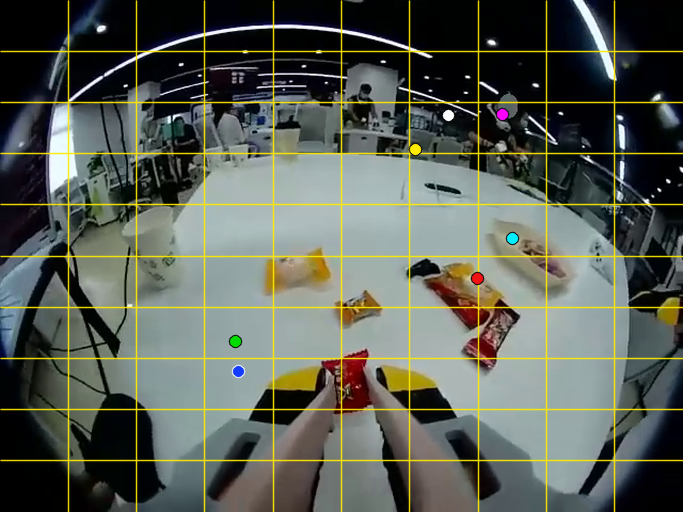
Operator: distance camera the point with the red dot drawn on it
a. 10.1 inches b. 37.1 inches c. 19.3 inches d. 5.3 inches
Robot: a.
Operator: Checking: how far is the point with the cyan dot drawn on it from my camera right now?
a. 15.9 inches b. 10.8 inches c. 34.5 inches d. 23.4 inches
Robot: a.
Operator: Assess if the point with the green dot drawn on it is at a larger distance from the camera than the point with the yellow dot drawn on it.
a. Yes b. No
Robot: b.
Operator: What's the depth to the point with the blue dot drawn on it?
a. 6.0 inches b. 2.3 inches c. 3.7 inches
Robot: a.
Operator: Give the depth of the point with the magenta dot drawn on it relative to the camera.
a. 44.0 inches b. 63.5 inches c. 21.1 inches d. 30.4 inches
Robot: a.
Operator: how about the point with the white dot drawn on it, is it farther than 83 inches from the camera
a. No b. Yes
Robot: b.
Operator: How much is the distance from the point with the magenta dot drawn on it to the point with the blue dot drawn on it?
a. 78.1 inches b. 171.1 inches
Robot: a.
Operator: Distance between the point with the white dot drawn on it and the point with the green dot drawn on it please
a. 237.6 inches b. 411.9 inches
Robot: a.
